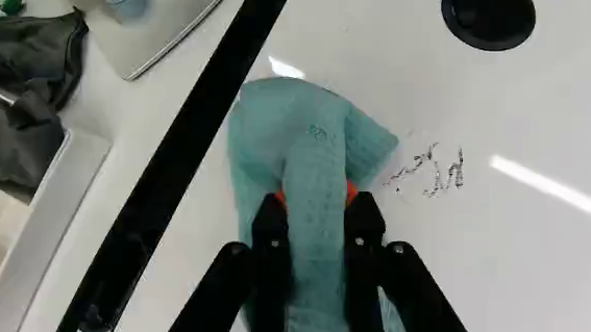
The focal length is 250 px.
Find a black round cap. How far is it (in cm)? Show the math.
Position in the image: (488, 9)
Edges: (441, 10), (535, 10)
Size in the image = 535 - 441 = 94 px
Actual size ≈ 9.1 cm
Depth = focal length × actual size / size in the image = 250 × 9.1 / 94 = 24.2 cm
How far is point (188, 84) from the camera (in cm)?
28.9
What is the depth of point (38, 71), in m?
0.286
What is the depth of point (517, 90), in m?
0.219
